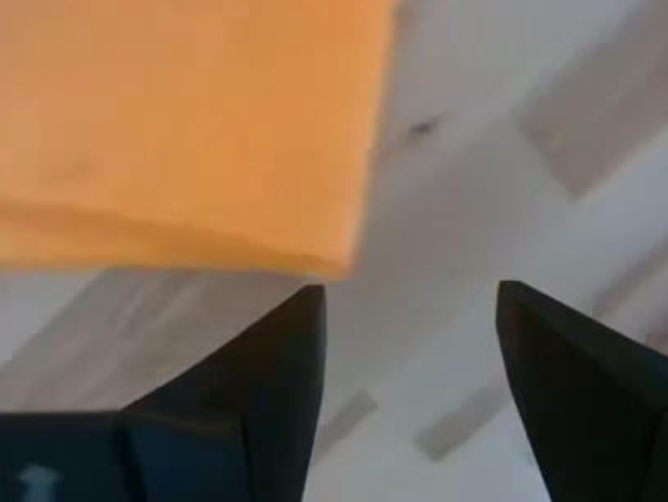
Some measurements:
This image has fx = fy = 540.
- lateral move to align with the orange towel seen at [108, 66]: 3.3 inches left
- tool tip to the orange towel along axis: 2.5 inches
- Tool tip up/down in camera frame to the orange towel: up
